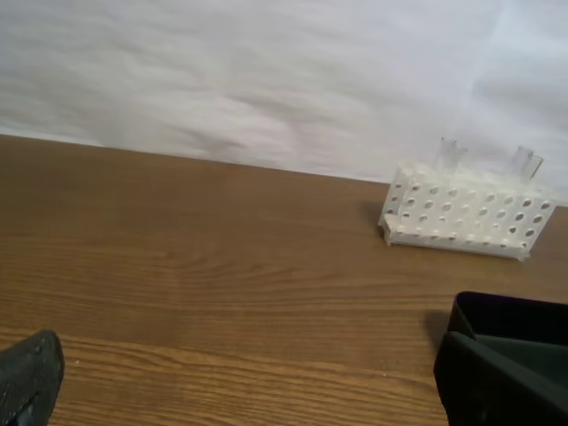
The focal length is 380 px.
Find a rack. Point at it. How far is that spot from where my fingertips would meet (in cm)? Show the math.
Where the fingertips would meet: pixel (246, 355), depth: about 9.6 cm
Rack: pixel (468, 212), depth: about 44.6 cm
Ahead = object depth - fingertip depth = 44.6 - 9.6 = 35.0 cm
Right of the fingertips: about 25.9 cm
Down from the fingertips: about -3.8 cm
Distance = sqrt(ahead^2 + right^2 + down^2) = sqrt(35.0^2 + 25.9^2 + (-3.8)^2) = 43.7 cm
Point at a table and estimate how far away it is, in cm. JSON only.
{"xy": [219, 260], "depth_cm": 40.9}
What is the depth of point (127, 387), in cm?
27.1
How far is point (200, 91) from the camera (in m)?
0.59
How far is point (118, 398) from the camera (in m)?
0.26
